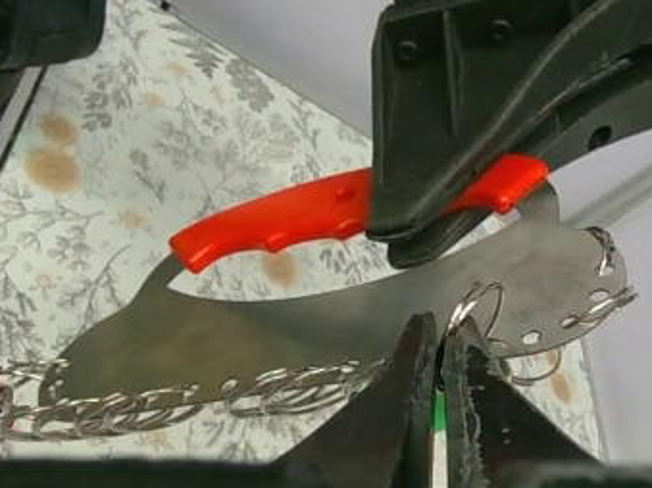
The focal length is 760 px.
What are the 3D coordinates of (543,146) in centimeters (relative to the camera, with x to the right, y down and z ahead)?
(6.3, -2.8, 21.4)

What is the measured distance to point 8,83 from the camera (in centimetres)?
54.7

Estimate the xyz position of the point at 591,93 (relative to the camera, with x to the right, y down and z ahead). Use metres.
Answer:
(0.080, -0.046, 0.219)

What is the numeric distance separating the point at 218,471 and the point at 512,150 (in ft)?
0.612

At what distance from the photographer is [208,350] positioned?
19.3 cm

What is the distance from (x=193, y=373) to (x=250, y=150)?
22.49 inches

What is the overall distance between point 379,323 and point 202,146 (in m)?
0.561

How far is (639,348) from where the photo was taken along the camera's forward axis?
0.924m

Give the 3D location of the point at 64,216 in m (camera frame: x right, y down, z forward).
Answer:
(-0.187, -0.021, 0.583)

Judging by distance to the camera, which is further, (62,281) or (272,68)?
(272,68)

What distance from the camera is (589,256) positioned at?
0.158m

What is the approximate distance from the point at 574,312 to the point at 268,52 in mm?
764

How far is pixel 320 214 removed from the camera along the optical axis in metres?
0.218

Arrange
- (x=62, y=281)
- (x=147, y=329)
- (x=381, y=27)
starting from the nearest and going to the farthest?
1. (x=147, y=329)
2. (x=381, y=27)
3. (x=62, y=281)

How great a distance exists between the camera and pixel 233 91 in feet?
2.550

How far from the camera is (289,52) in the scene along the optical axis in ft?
2.883

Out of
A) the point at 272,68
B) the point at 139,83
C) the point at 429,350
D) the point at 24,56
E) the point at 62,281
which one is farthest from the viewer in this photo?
the point at 272,68

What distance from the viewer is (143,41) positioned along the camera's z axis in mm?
733

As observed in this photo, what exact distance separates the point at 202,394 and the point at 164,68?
59.5 cm

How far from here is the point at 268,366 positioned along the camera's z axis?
180 mm

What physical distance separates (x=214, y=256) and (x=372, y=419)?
0.472 ft

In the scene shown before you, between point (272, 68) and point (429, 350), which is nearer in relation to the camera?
point (429, 350)

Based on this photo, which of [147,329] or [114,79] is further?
[114,79]
